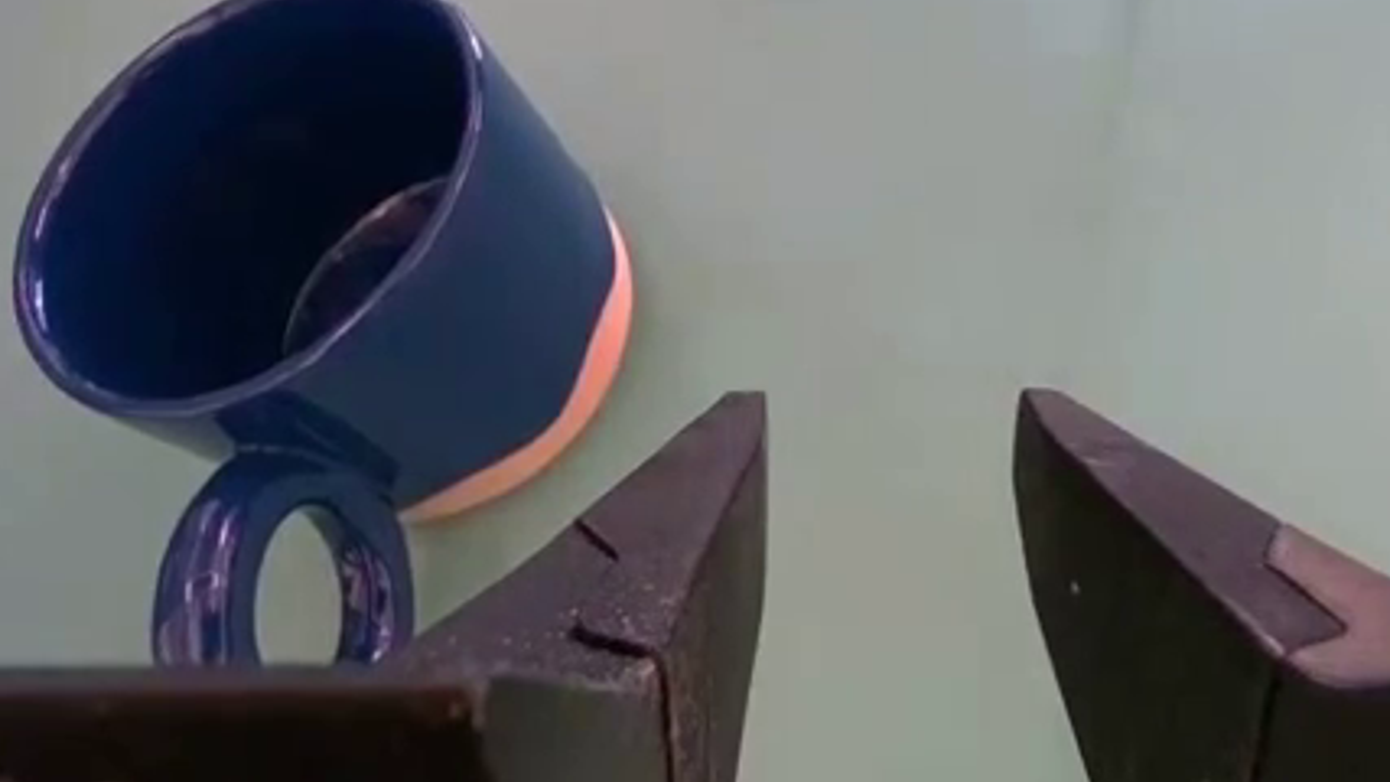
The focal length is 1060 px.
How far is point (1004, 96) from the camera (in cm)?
28.1
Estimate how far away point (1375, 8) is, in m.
0.267
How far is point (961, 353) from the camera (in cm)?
24.9
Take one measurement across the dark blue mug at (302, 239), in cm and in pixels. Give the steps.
True span ≈ 12.2 cm
Edges: (208, 10), (417, 516)
Span in the image = √((417 - 208)² + (516 - 10)²) = 547 px
